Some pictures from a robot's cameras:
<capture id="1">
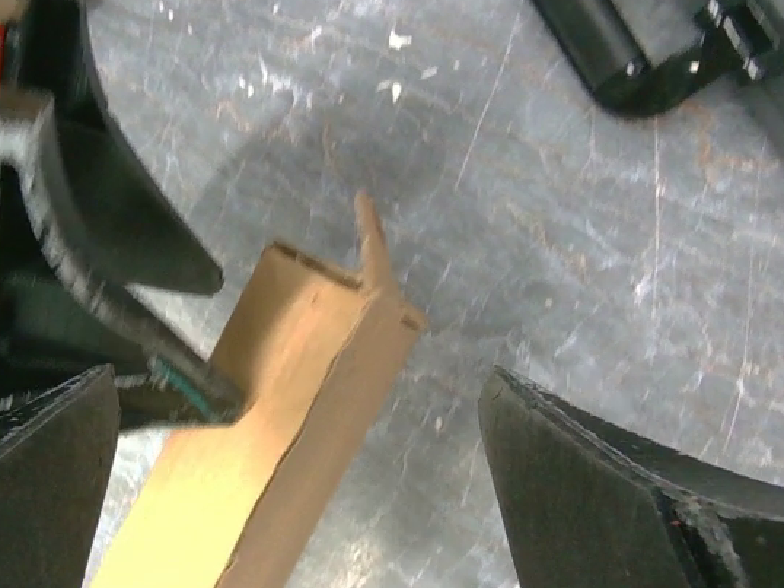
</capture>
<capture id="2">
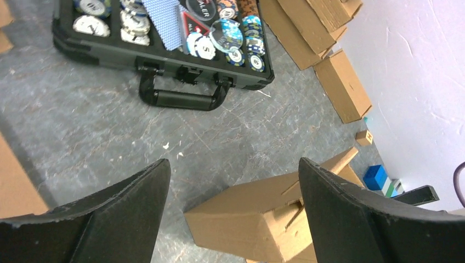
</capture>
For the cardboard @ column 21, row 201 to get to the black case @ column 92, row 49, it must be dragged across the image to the right.
